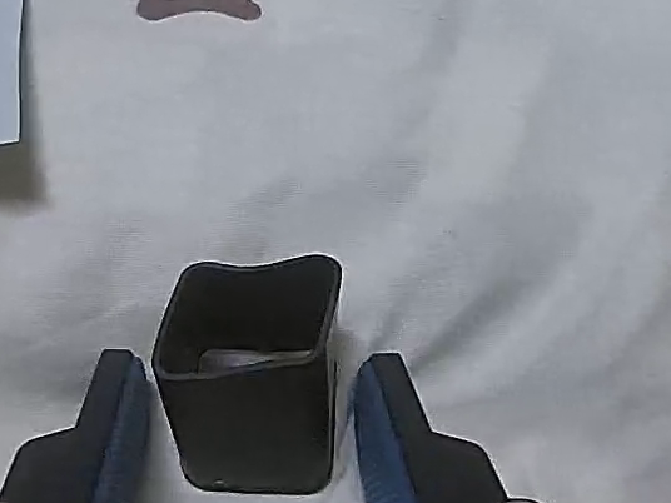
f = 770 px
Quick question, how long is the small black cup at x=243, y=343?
I'd say 0.035 m.
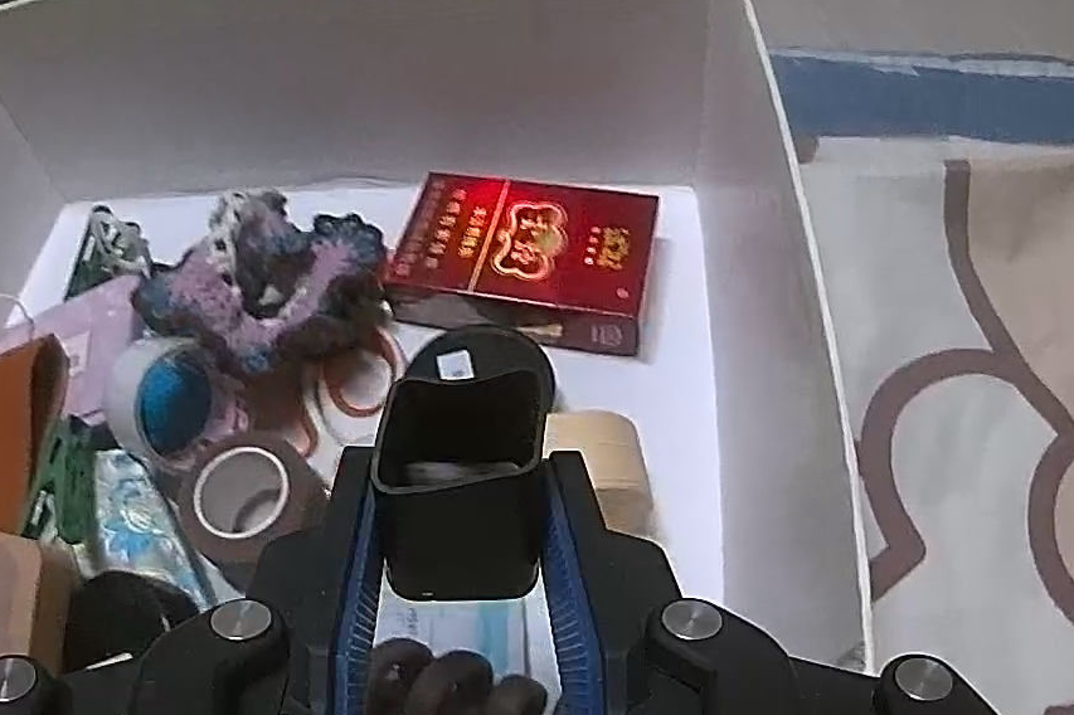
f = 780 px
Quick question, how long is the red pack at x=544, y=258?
I'd say 0.086 m.
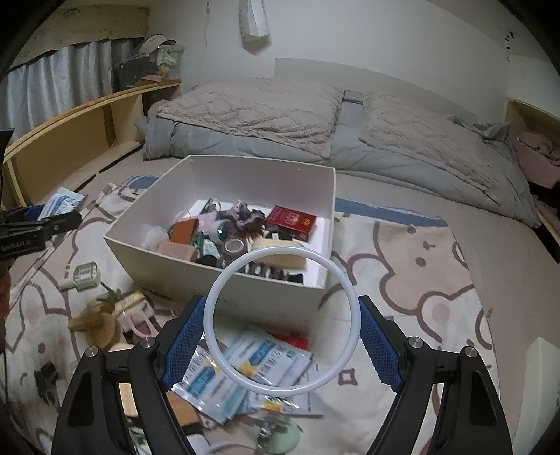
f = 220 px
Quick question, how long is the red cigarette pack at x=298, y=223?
I'd say 0.087 m.
